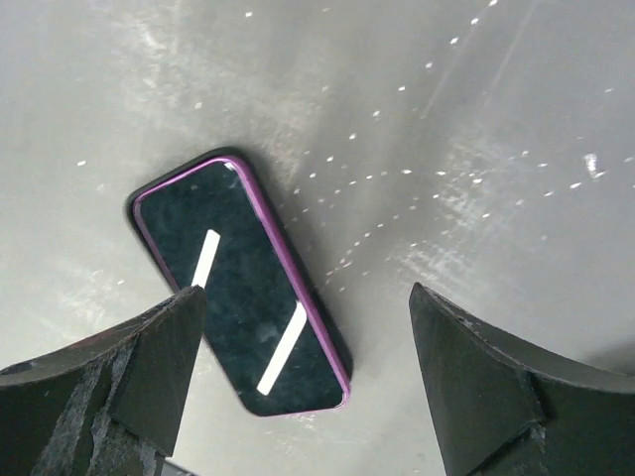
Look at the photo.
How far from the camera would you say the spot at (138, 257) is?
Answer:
9.0 in
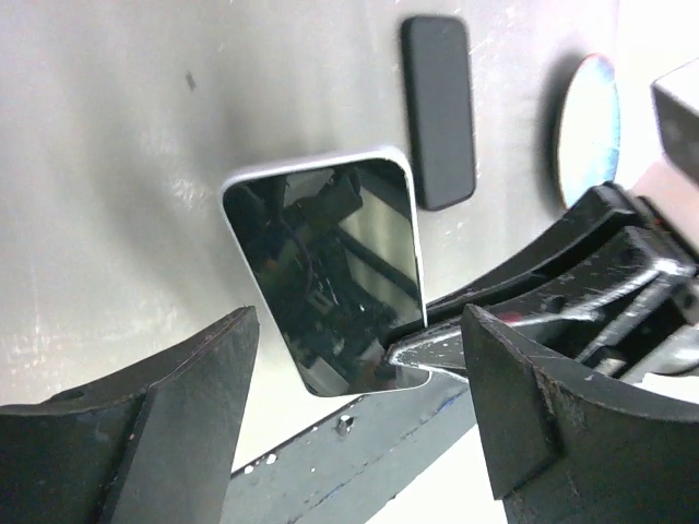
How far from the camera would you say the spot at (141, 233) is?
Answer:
8.5 in
